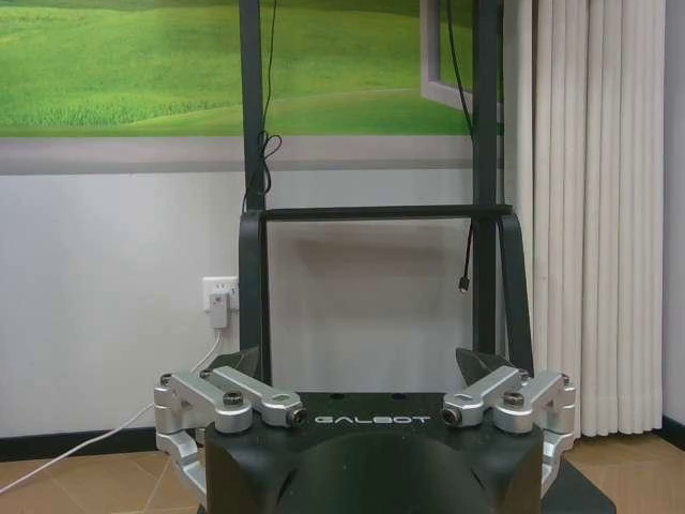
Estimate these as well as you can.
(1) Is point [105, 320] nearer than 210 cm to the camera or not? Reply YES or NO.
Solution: YES
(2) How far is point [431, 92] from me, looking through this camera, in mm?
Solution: 1067
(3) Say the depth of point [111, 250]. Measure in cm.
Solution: 101.1
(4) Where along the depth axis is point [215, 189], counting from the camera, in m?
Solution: 1.027
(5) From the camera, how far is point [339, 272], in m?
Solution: 1.084
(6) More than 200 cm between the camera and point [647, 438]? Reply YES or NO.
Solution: NO
